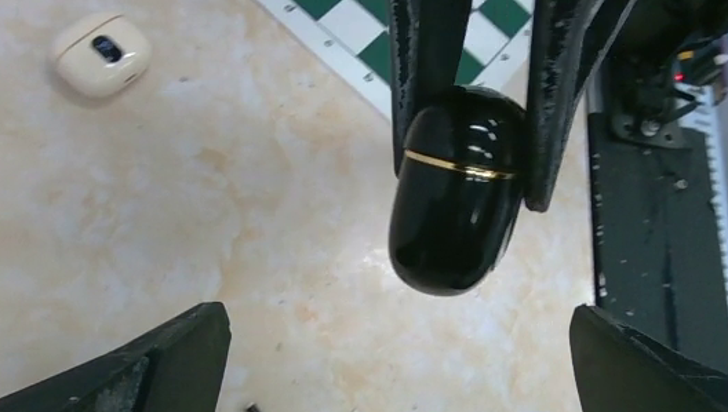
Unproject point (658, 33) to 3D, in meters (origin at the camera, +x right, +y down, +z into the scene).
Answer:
(0.234, -0.137, 0.469)

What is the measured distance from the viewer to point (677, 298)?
435mm

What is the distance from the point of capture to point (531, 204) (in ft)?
0.43

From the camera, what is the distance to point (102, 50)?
36.3 centimetres

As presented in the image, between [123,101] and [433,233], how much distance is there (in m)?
0.32

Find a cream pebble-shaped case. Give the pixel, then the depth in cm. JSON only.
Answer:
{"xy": [101, 54], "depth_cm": 36.2}

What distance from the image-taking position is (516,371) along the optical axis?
386 mm

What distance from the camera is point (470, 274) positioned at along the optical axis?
11.9cm

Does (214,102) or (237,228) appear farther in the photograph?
(214,102)

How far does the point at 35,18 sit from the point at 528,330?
0.37 meters

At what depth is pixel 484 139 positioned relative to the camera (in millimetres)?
116

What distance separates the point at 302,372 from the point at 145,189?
14.4 centimetres

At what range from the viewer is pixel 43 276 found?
0.33 meters

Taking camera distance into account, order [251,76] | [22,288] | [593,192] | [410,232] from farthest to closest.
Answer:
[593,192] → [251,76] → [22,288] → [410,232]

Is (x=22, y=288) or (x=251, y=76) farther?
(x=251, y=76)

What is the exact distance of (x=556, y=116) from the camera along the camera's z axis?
0.12m

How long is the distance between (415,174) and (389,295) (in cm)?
27.1

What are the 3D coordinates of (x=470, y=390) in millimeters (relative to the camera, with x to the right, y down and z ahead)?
(69, 119, 373)
